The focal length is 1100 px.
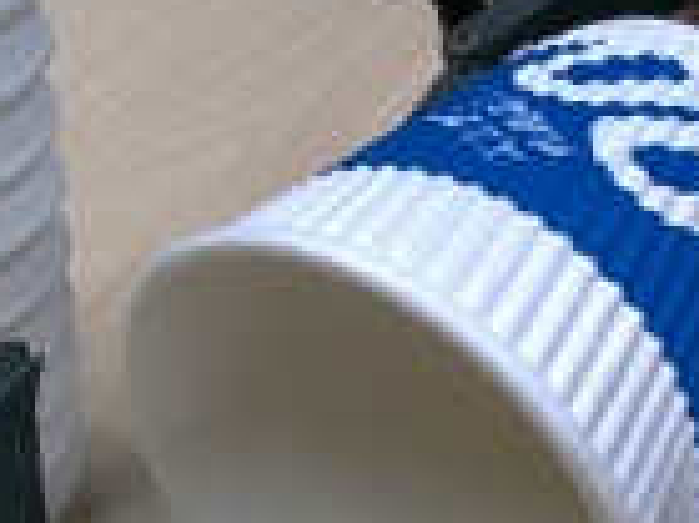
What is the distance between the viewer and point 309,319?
0.134 meters

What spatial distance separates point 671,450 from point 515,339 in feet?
0.079

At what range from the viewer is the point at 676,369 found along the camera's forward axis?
0.120 metres

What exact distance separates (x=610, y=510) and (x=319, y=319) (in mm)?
44

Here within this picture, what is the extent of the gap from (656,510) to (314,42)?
1.357 ft

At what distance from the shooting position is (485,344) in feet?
0.346

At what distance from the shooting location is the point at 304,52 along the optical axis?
495 millimetres

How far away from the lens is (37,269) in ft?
0.713

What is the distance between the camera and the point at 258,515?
5.98 inches

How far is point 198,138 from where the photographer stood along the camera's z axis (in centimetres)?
41.5

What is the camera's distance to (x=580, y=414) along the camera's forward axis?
106 mm

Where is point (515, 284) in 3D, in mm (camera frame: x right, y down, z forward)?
(17, 3, 112)

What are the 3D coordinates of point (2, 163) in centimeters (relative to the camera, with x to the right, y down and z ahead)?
(-6.2, -1.7, 19.8)

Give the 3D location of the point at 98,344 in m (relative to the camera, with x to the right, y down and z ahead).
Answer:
(-0.071, 0.024, 0.307)

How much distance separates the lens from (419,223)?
0.384 feet
